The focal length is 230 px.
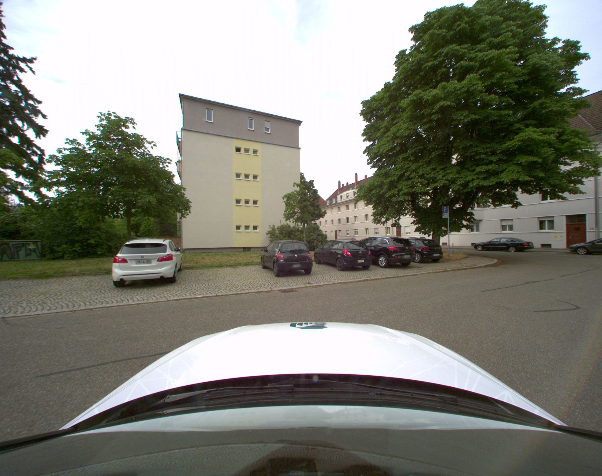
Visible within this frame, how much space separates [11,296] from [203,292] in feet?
17.0

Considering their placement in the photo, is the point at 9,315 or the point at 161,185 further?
the point at 161,185

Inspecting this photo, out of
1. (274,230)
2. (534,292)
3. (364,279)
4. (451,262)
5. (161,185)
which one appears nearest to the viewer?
(534,292)

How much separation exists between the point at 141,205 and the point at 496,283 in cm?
1455

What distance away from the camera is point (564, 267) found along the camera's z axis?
10.6 m

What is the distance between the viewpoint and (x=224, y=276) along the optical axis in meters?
9.42

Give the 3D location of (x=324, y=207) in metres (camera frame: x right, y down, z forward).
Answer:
(5.48, -8.15, 64.23)

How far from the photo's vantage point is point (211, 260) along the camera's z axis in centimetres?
1459

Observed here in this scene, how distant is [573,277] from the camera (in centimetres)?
825

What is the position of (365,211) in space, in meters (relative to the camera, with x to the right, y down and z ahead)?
(13.17, -5.39, 48.86)

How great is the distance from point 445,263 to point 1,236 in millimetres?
29994

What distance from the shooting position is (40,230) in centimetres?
1471

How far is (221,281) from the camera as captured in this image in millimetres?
8587

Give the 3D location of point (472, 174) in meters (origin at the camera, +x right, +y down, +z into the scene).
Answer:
(9.88, -3.64, 13.35)

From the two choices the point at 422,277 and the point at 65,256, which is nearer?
the point at 422,277

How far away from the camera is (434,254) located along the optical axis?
13.1 meters

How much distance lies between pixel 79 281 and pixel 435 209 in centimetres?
2040

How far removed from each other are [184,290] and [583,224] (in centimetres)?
3295

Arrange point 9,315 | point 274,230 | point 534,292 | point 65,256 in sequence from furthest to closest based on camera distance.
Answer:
point 274,230 > point 65,256 > point 534,292 > point 9,315

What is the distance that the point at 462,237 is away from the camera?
30.6 m

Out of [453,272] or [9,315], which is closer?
[9,315]

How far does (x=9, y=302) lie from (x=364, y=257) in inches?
459

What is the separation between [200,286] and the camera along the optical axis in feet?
25.2
